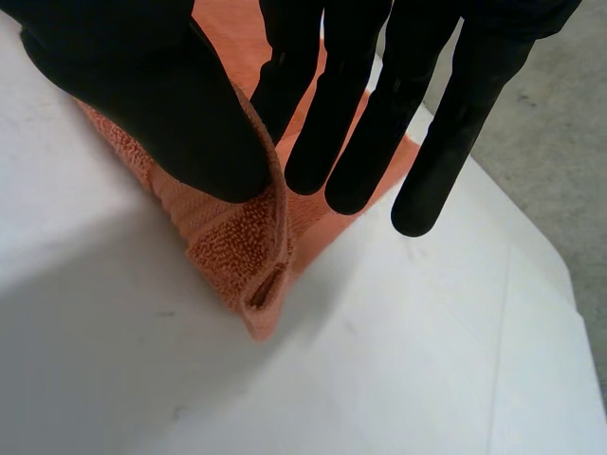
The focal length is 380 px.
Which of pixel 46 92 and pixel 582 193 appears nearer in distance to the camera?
pixel 46 92

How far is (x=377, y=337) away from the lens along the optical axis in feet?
0.660

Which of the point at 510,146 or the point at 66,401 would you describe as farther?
the point at 510,146

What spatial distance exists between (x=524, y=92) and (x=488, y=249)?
0.982 feet

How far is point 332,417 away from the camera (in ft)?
0.511

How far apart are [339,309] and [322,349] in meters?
0.028

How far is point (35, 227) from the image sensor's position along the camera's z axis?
0.128 meters

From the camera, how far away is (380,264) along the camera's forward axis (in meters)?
0.244

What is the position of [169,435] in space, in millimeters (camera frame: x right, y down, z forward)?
(-41, 66, 116)

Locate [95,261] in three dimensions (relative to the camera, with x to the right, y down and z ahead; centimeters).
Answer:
(-7.4, 1.3, 13.4)

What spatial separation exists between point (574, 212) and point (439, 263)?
1.337 ft

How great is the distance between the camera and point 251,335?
153 mm

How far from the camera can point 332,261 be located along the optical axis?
0.217 m

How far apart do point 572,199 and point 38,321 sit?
664mm

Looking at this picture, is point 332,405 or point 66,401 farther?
point 332,405

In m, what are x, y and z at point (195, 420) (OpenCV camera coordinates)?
(-0.035, 0.065, 0.124)

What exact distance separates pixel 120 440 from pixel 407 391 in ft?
0.451

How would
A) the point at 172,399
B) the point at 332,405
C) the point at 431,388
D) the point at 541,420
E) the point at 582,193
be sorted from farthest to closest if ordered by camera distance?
the point at 582,193
the point at 541,420
the point at 431,388
the point at 332,405
the point at 172,399

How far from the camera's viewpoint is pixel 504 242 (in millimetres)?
429

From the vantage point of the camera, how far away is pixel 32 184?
13.7 cm

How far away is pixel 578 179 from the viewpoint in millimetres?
544

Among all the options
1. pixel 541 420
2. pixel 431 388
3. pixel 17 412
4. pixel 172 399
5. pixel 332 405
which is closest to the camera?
pixel 17 412

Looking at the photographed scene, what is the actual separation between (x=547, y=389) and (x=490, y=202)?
0.913 ft
